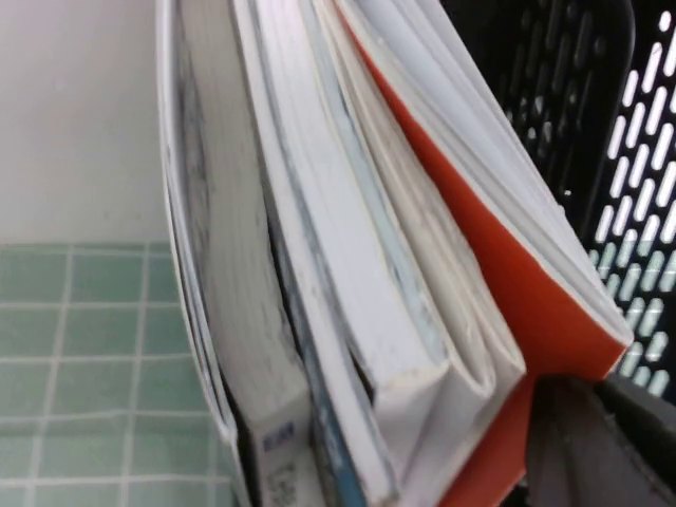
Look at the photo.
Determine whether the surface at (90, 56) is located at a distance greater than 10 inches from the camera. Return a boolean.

true

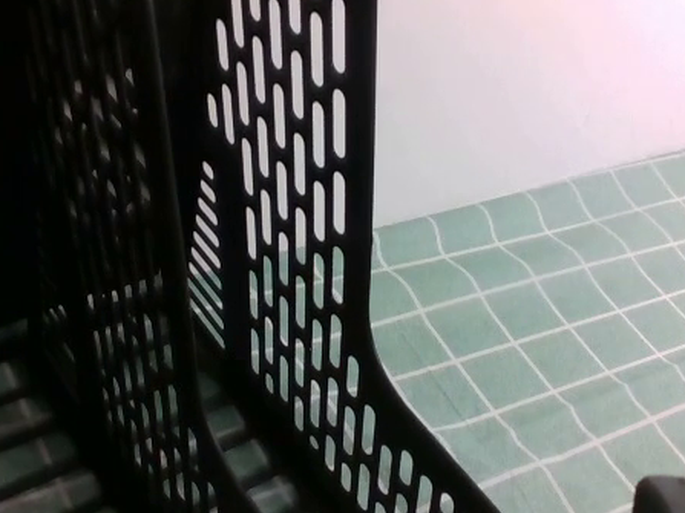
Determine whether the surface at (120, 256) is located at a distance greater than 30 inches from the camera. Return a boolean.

false

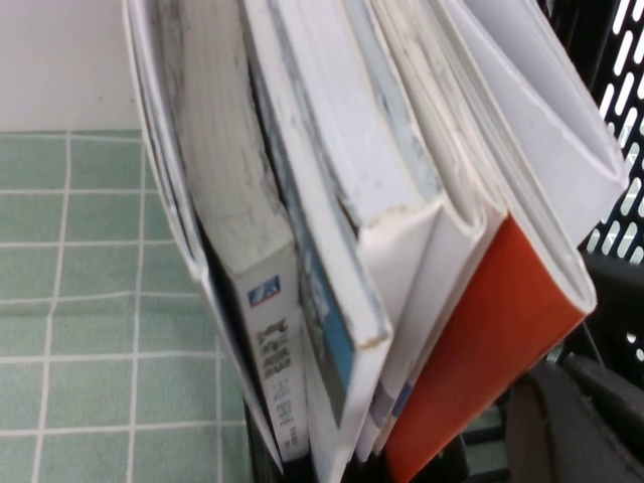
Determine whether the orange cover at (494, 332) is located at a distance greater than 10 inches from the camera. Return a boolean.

false

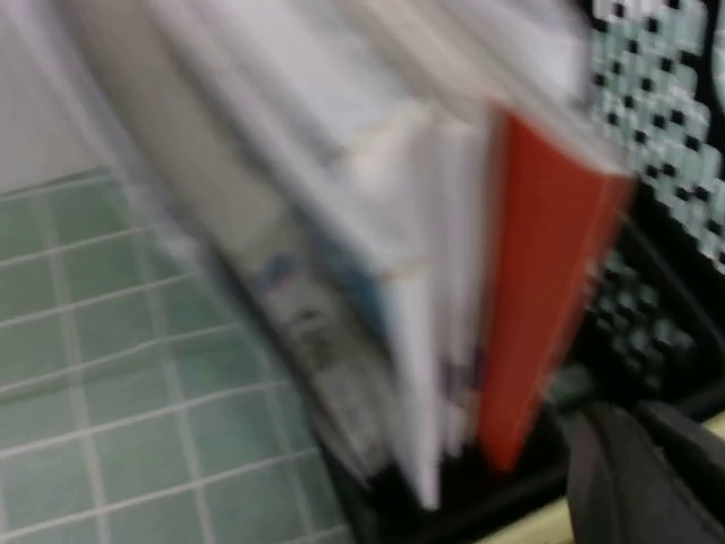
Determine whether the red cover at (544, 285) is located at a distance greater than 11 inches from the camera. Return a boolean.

false

